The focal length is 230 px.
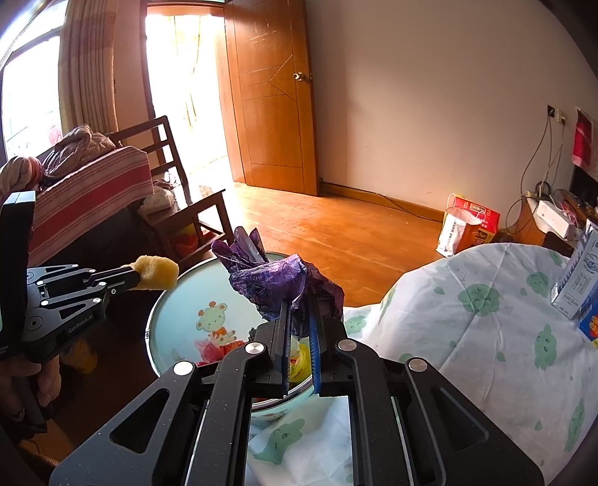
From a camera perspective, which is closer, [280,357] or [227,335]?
[280,357]

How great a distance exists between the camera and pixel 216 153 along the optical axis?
332.2 centimetres

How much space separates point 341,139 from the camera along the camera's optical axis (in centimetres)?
157.7

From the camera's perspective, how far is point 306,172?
177.5 centimetres

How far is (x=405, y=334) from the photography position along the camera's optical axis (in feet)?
0.597

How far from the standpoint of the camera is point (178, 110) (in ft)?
8.441

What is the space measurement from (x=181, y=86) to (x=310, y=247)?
3.096 meters

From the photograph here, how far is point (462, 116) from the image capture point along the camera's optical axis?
976 millimetres

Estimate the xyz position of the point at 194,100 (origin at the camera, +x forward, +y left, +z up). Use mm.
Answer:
(2678, 1505, 2135)

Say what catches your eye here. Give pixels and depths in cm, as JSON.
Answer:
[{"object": "purple plastic wrapper", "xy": [277, 279], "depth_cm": 12.1}]

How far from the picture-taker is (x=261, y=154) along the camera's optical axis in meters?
1.922

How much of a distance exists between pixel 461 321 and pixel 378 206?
1585 millimetres

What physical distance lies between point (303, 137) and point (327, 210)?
594 mm

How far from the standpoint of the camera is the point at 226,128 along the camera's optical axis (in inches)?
77.39

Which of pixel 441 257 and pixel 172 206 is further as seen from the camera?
pixel 441 257

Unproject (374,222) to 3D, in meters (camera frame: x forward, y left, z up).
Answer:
(1.490, -0.528, 0.153)

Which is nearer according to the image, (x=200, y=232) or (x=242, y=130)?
(x=200, y=232)

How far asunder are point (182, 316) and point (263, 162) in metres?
1.884
